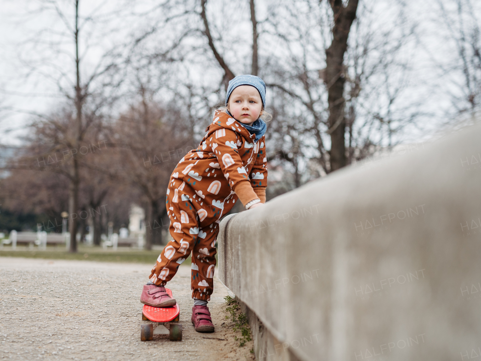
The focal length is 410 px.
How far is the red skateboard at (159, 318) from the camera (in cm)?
244.7
